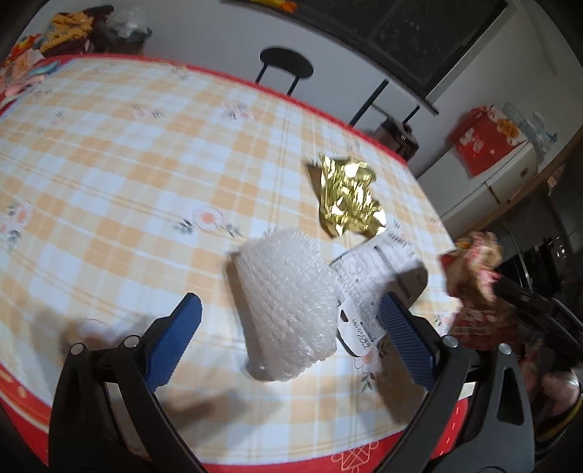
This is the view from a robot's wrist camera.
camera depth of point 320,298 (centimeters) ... 17
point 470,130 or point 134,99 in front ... point 134,99
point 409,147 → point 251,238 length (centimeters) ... 123
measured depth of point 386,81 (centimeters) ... 108
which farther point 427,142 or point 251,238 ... point 427,142
